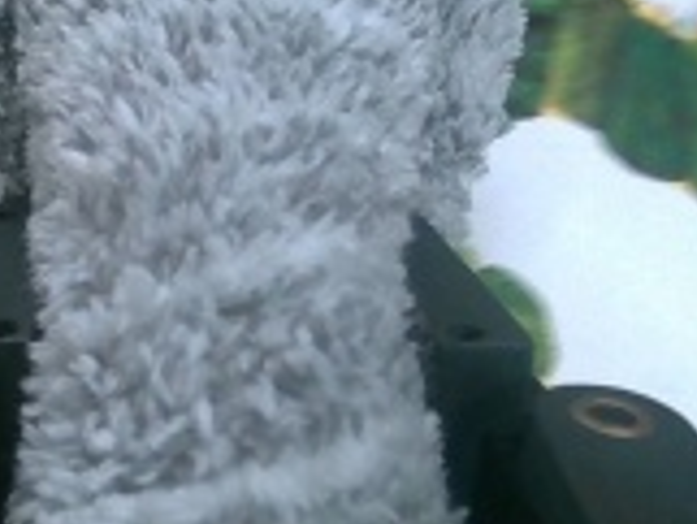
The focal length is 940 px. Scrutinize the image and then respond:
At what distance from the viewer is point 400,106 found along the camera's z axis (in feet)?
0.28

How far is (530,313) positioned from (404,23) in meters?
0.06

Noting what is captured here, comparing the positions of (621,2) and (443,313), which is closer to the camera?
(443,313)

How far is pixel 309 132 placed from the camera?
3.11 inches

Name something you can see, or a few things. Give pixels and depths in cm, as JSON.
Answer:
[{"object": "sharp grey cloth", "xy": [192, 201], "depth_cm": 7.4}]

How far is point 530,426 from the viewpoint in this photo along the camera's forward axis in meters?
0.08

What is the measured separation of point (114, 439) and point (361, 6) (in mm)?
44

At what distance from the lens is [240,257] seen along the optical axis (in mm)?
73

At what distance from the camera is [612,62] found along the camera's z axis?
171mm

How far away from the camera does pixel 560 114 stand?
0.16 m

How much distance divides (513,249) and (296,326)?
0.258 feet

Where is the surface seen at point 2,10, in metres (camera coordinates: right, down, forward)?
(-0.035, -0.026, 0.092)

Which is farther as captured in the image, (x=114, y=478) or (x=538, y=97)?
(x=538, y=97)

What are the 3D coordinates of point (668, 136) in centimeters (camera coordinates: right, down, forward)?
(4.9, -2.0, 16.5)

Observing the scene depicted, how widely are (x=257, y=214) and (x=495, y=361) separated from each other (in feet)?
0.07

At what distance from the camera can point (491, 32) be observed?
0.351 feet

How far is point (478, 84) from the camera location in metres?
0.11
